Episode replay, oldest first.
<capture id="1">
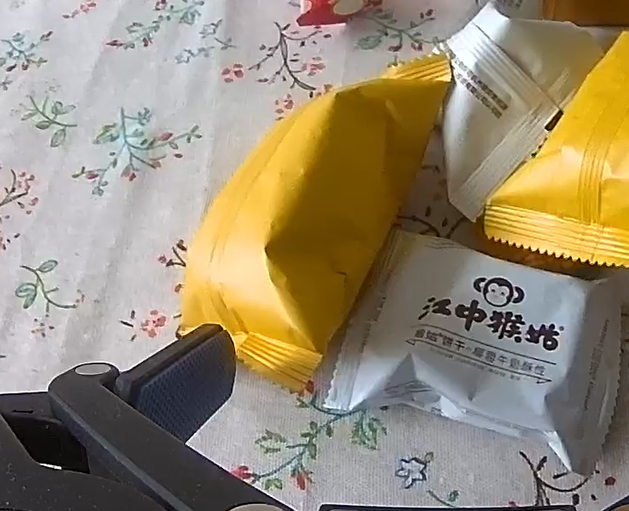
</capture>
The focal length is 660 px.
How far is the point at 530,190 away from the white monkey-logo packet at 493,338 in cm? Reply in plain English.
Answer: It comes to 4.5 cm.
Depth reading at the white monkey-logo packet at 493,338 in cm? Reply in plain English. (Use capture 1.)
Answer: 18.4 cm, roughly.
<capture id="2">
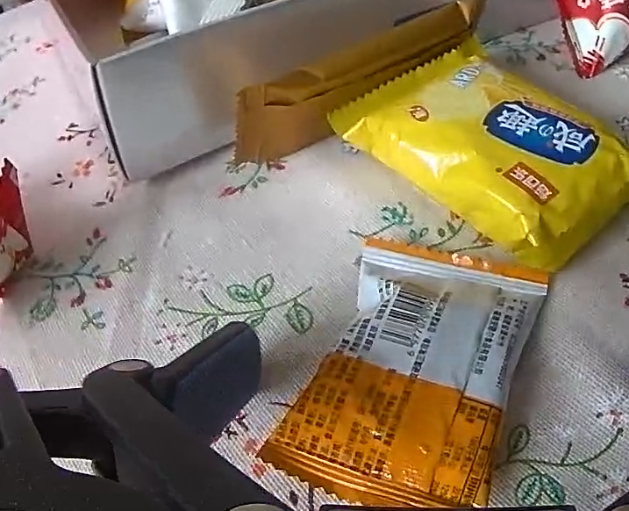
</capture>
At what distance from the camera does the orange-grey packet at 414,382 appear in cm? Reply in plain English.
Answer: 14.6 cm or so.
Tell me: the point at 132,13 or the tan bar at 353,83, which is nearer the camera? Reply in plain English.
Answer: The tan bar at 353,83 sits closer.
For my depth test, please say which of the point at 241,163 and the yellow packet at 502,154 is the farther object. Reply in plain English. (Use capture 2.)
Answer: The point at 241,163, by depth.
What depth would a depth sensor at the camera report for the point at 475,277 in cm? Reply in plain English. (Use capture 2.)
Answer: Estimated at 16.6 cm.
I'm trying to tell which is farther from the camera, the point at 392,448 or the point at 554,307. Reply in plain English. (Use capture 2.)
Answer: Probably the point at 554,307.
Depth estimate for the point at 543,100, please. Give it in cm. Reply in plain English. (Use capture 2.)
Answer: Approximately 19.0 cm.
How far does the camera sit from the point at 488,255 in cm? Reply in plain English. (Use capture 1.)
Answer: Maybe 21.3 cm.
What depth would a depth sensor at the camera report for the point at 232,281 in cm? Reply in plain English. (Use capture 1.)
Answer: Maybe 18.1 cm.
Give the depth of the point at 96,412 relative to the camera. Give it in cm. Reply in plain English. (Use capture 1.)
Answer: 9.2 cm, roughly.
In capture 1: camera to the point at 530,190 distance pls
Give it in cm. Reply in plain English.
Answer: That's 18.6 cm.
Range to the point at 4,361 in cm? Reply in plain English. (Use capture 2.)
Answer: About 17.8 cm from the camera.
